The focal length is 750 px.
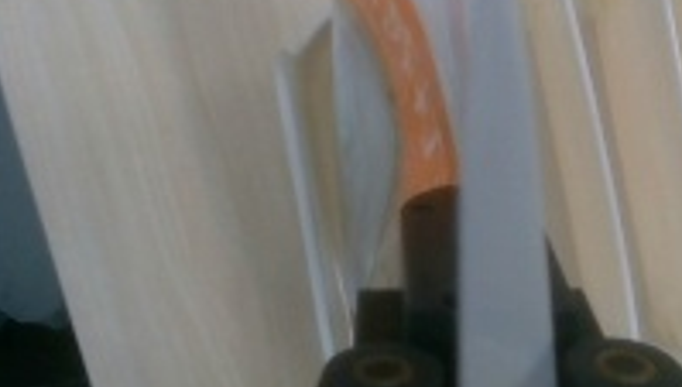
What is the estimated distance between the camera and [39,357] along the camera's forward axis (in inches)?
17.74

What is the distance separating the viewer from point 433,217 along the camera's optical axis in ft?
0.340

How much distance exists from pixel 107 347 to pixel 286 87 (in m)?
0.121

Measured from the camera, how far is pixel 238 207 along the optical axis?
290mm

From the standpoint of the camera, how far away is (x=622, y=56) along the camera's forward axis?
0.231 metres

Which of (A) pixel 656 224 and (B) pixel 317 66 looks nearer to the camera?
(A) pixel 656 224

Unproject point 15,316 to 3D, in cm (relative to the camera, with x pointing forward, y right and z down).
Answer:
(38.5, -16.3, 6.2)

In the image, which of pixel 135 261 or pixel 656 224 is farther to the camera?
pixel 135 261

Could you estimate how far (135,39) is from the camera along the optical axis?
11.45 inches

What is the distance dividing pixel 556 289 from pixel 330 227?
203 mm

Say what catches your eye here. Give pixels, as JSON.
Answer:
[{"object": "pouch", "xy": [440, 42]}]

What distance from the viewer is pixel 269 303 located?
290mm

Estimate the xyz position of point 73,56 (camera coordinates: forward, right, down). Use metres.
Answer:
(0.292, -0.102, -0.053)

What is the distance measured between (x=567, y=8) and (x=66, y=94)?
0.617 feet

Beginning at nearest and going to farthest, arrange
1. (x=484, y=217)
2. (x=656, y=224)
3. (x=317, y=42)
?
(x=484, y=217) < (x=656, y=224) < (x=317, y=42)

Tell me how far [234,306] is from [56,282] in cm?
12.9

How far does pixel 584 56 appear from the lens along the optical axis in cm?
23.5

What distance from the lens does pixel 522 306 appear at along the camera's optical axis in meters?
0.081
